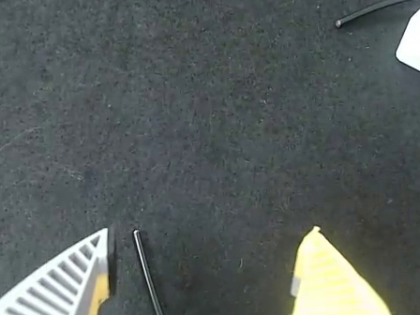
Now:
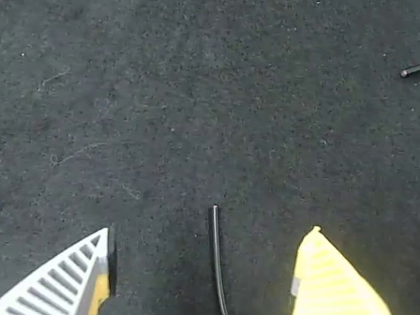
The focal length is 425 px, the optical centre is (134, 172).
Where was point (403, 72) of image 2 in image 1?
[337, 22]
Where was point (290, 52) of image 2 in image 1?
[222, 14]
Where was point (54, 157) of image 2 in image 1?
out of view
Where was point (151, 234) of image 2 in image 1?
[97, 213]
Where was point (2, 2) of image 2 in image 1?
out of view
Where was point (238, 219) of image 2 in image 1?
[184, 188]
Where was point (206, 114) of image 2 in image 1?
[143, 86]
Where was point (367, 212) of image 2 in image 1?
[311, 166]
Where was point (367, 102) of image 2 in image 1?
[304, 56]
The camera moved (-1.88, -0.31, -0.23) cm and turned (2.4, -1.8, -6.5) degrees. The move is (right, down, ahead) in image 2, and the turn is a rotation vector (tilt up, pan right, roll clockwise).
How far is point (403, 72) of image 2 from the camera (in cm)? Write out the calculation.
In image 1: (337, 22)
Lens distortion: small
With the camera's turn undone = (337, 22) rotated by (-2.4, 1.8, 6.5) degrees = (366, 64)
Parallax in x = 366 - 403 = -37 px
Pixels from centre = 366 - 134 = 232 px
Depth = (focal length * move right - pixels from centre * move ahead) / parallax = (425 * (-1.88) - 232 * (-0.23)) / (-37) = (-799 - (-53.36)) / (-37) = -745.64 / (-37) = 20.2 cm
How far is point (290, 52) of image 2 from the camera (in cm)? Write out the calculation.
In image 1: (222, 14)
Lens distortion: small
With the camera's turn undone = (222, 14) rotated by (-2.4, 1.8, 6.5) degrees = (251, 44)
Parallax in x = 251 - 290 = -39 px
Pixels from centre = 251 - 134 = 117 px
Depth = (focal length * move right - pixels from centre * move ahead) / parallax = (425 * (-1.88) - 117 * (-0.23)) / (-39) = (-799 - (-26.91)) / (-39) = -772.09 / (-39) = 19.8 cm
